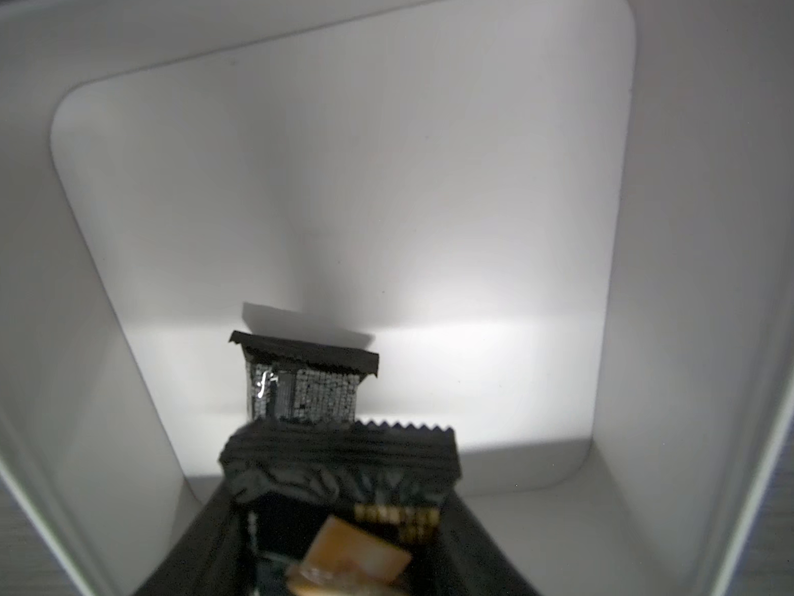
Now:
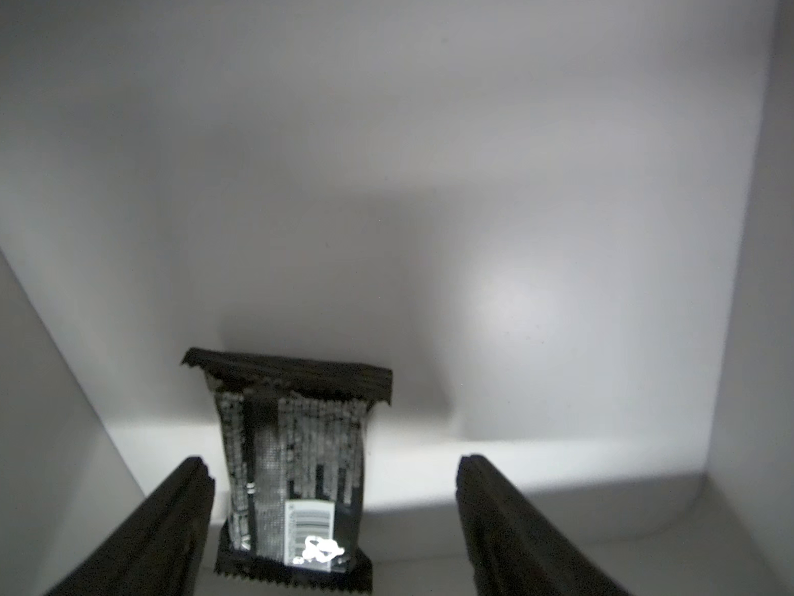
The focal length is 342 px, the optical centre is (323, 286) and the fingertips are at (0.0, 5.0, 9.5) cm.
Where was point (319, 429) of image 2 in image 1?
[325, 393]
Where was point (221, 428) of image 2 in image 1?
[252, 390]
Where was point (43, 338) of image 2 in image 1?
[112, 322]
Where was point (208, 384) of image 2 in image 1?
[245, 358]
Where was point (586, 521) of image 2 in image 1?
[507, 474]
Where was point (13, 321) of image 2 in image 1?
[95, 308]
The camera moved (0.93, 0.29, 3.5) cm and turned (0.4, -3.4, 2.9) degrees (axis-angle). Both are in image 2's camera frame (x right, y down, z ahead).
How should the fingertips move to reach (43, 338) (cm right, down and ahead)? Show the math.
Match in image 1: (112, 322)
Lens distortion: small
Corrected for the turn = (112, 322) rotated by (-0.4, 3.4, -2.9) degrees = (141, 333)
Shift in x = 141 - 43 = 98 px
Pixels from centre = 141 - 323 = -182 px
Depth = (focal length × move right - pixels from centre × move ahead) / shift = (342 × 0.93 - (-182) × 3.5) / 98 = (318.06 - (-637)) / 98 = 955.06 / 98 = 9.7 cm
Right of the camera = (x - centre x) × depth / focal length = (43 - 323) × 9.7 / 342 = -7.9 cm
Down from the camera = (y - centre y) × depth / focal length = (338 - 286) × 9.7 / 342 = 1.5 cm
Offset = (right, down, depth) - fingertips = (-7.9, 1.5, 9.7) - (0.0, 5.0, 9.5) = (-7.9, -3.5, 0.2) cm
Between the fingers? no
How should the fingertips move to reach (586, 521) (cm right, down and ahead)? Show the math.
Match in image 1: (507, 474)
Lens distortion: small
Corrected for the turn = (507, 474) rotated by (-0.4, 3.4, -2.9) degrees = (545, 473)
Shift in y = 473 - 521 = -48 px
Pixels from centre = 473 - 286 = 187 px
Depth = (focal length × move down - pixels from centre × move ahead) / shift = (342 × 0.29 - 187 × 3.5) / (-48) = (99.18 - 654.5) / (-48) = -555.32 / (-48) = 11.6 cm
Right of the camera ≈ 8.9 cm
Down from the camera ≈ 7.5 cm
Offset = (right, down, depth) - fingertips = (8.9, 7.5, 11.6) - (0.0, 5.0, 9.5) = (8.9, 2.5, 2.1) cm
Between the fingers? no
